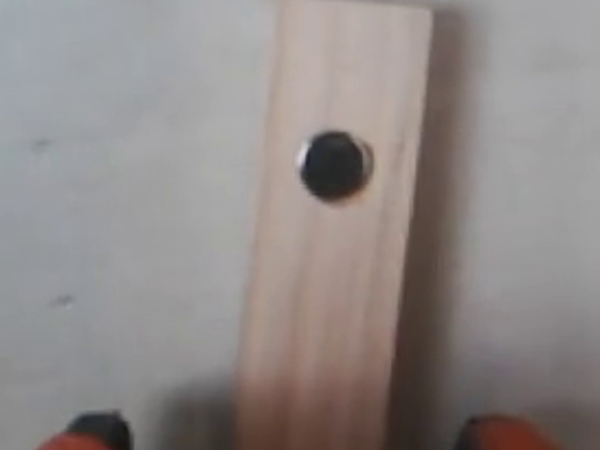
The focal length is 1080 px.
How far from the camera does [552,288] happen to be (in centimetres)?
12.5

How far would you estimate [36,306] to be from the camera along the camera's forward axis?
128mm

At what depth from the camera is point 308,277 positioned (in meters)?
0.117

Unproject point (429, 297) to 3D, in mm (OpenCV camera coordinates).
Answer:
(15, 8, 126)

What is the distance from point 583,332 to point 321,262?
33 mm

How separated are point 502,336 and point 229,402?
3.3 cm

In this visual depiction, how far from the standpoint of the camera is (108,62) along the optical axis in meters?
0.122

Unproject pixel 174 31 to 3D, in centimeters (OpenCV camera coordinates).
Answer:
(-1.4, -2.2, 12.0)

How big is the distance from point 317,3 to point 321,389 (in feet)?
0.137

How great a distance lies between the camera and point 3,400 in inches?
5.14

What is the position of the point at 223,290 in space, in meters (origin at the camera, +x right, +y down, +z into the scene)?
(-0.009, 0.008, 0.126)

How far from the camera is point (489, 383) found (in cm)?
12.7

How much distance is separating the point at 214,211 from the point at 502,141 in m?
0.034

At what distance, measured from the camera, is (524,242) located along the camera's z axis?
4.87 inches

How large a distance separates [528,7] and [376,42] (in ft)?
0.060

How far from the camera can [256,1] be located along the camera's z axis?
119mm

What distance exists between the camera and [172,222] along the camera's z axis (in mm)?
125

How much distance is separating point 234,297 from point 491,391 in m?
0.032
